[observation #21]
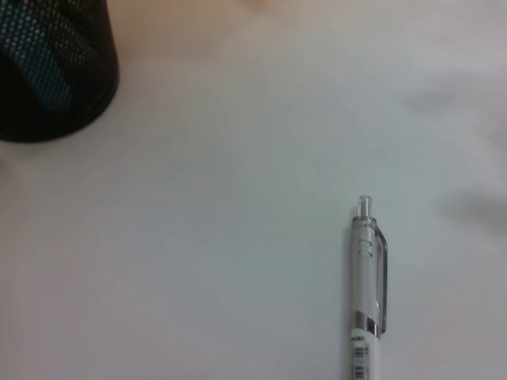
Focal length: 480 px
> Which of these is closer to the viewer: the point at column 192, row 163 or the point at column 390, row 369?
The point at column 390, row 369.
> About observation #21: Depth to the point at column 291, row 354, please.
0.198 m.
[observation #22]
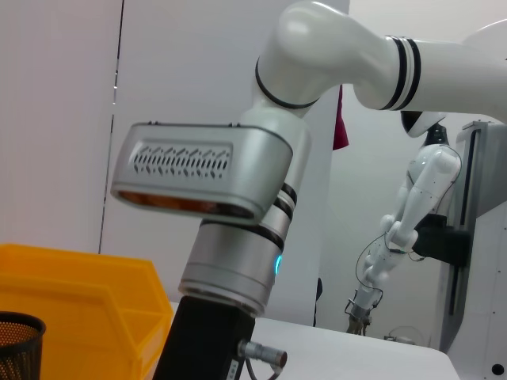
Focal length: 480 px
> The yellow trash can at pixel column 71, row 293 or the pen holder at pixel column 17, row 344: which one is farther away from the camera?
The yellow trash can.
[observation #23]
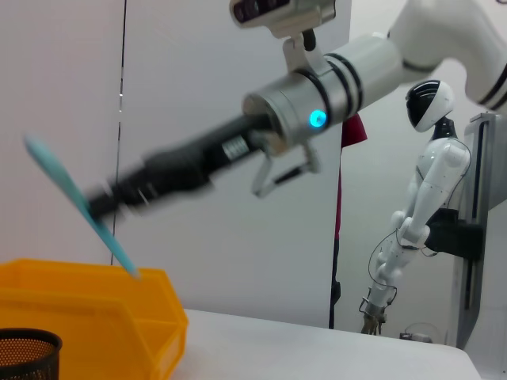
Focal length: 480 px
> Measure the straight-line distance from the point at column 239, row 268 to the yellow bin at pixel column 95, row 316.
0.424 m.
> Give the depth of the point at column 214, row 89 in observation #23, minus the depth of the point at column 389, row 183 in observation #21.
0.621 m.
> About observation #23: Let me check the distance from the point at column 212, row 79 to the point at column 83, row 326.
0.530 m.
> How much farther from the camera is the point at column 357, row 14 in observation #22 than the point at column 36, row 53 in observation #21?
2.333 m.
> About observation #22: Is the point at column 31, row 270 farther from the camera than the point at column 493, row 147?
No.
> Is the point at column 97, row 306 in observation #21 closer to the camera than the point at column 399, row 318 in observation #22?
Yes.
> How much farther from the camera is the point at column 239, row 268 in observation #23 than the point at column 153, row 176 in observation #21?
0.624 m.
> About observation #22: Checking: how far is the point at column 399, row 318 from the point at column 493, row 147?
0.872 m.
